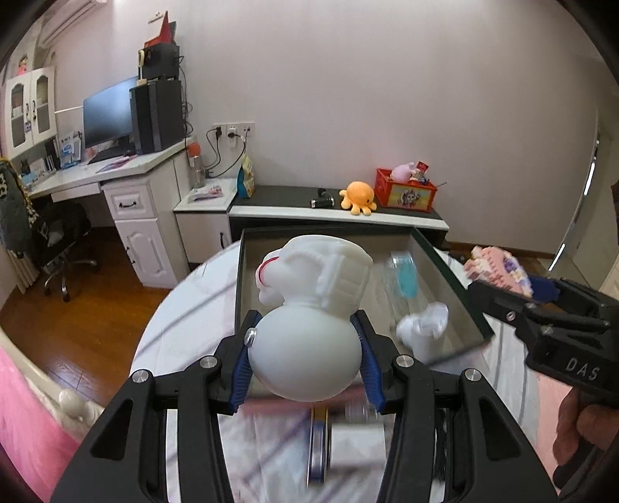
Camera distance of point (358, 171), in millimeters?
That's 1348 mm.
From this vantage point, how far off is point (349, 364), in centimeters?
Roughly 8.1 cm from the viewpoint.
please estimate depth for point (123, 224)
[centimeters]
Estimated at 91.7 cm.
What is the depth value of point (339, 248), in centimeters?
I'd say 8.8 cm.
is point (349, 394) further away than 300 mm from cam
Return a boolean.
false
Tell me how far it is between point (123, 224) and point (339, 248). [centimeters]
Roughly 123.1 cm in a straight line.
